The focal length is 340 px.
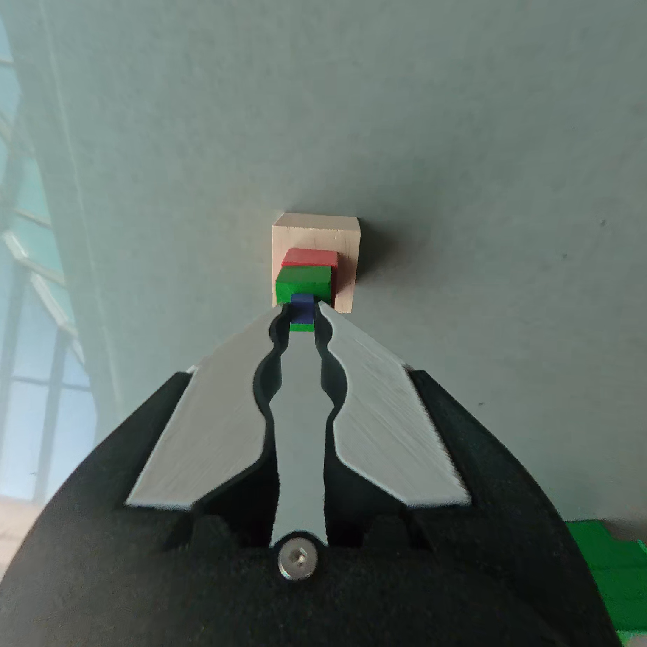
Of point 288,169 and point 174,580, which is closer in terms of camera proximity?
point 174,580

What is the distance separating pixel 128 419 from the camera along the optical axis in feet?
0.253

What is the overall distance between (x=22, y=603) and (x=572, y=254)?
30.8 centimetres

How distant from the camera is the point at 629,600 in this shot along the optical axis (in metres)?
0.286

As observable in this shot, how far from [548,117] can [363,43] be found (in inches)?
4.56

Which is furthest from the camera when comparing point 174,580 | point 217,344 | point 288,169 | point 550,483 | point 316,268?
point 550,483

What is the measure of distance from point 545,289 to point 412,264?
0.099 metres

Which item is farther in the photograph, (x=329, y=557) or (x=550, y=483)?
(x=550, y=483)

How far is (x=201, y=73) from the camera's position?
209 millimetres

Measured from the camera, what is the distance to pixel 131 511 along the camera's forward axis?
0.192 ft

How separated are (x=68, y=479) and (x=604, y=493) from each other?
0.456 meters

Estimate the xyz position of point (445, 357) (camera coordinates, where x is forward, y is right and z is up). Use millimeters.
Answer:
(286, 100, -30)

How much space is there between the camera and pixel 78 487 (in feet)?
0.203

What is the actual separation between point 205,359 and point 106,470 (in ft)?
0.131

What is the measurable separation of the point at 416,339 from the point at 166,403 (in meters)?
0.228

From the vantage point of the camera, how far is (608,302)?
262 millimetres

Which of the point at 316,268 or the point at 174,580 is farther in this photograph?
the point at 316,268

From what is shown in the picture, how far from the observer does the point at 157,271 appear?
0.262m

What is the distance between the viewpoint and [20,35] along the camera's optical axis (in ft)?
0.662

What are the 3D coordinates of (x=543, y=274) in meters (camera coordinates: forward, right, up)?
(0.255, 0.156, 0.033)

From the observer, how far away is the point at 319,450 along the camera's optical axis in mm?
337

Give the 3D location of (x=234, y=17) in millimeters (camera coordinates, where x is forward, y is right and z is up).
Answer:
(198, -50, 168)

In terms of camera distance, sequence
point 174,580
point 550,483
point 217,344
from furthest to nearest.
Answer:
point 550,483
point 217,344
point 174,580
